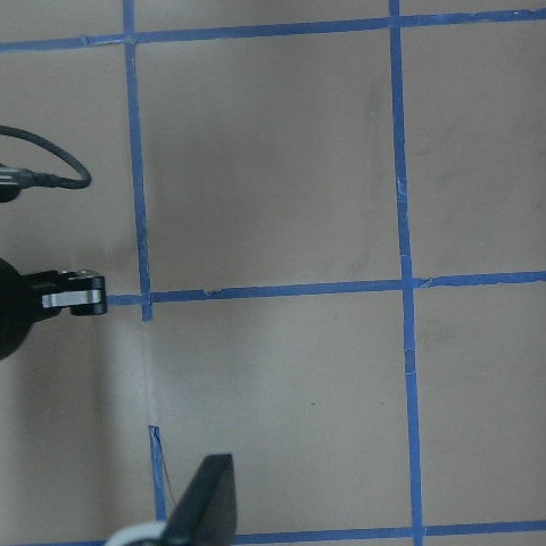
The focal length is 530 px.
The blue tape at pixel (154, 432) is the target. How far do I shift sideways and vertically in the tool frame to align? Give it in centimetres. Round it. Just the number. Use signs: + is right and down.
-20, 13
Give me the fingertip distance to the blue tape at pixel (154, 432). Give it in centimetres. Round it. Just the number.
41
